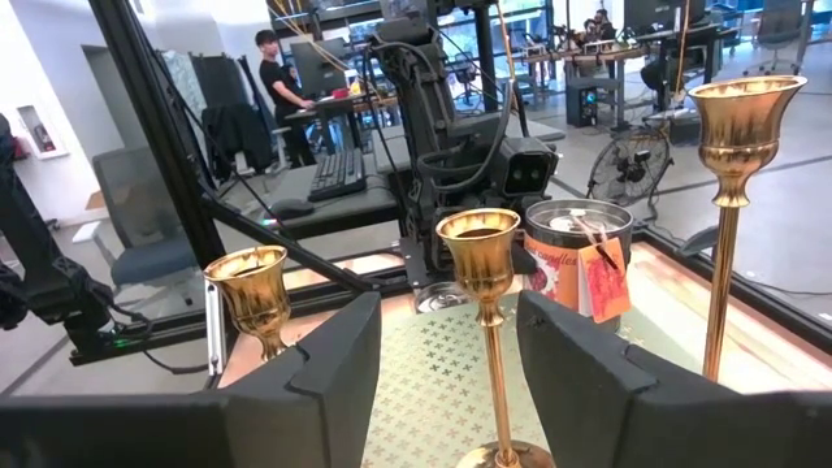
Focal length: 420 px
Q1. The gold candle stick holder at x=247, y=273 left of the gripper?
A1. yep

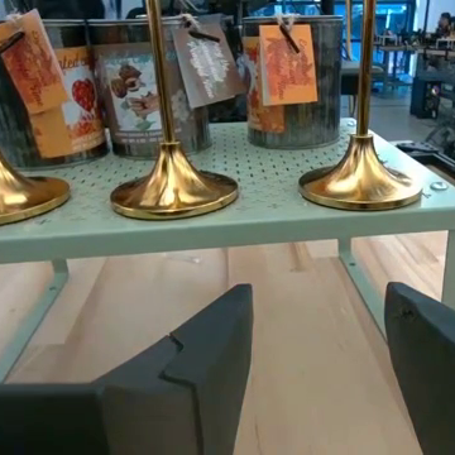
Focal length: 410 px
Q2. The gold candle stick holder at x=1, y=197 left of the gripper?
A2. yep

